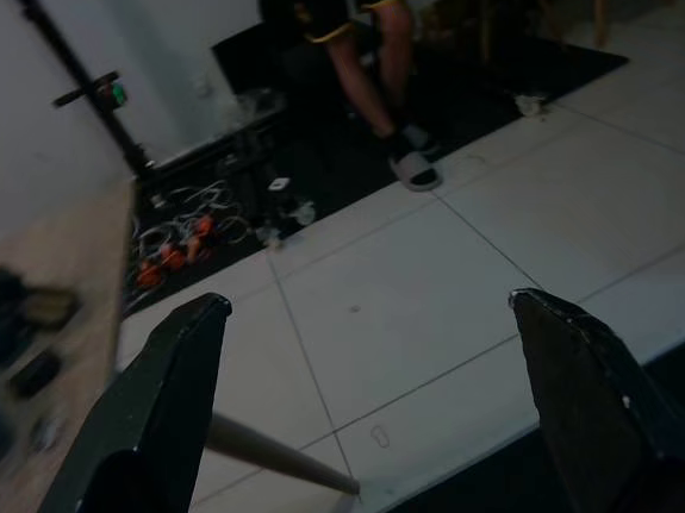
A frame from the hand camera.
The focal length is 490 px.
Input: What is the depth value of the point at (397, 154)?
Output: ~156.9 cm
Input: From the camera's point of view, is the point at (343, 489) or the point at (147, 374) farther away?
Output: the point at (343, 489)
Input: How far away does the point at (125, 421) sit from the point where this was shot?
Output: ~7.0 cm
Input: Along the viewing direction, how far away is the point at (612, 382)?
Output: ~7.4 cm
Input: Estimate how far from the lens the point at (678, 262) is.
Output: ~101.6 cm
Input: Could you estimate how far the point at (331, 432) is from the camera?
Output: ~101.5 cm
